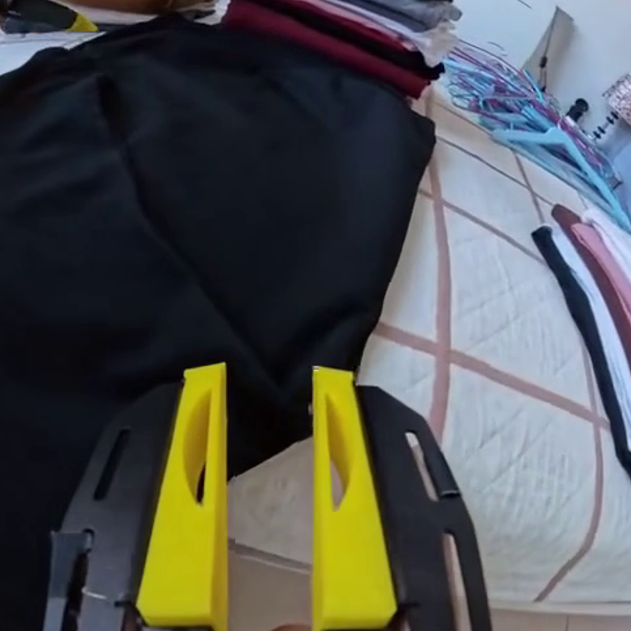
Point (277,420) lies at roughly 162 mm from the camera.
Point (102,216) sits 199 mm from the camera.
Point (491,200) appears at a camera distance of 397 mm.
